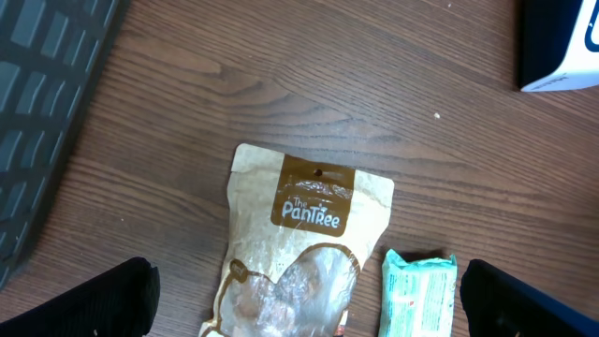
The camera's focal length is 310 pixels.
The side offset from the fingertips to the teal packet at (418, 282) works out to 11.3 cm right.
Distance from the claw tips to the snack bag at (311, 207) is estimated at 17.5 cm.
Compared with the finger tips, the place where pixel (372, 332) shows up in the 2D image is lower.
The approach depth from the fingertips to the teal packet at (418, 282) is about 14.1 cm.
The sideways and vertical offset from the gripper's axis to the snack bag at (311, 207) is 0.9 cm right and 7.7 cm down.
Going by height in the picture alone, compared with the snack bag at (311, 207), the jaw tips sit lower.
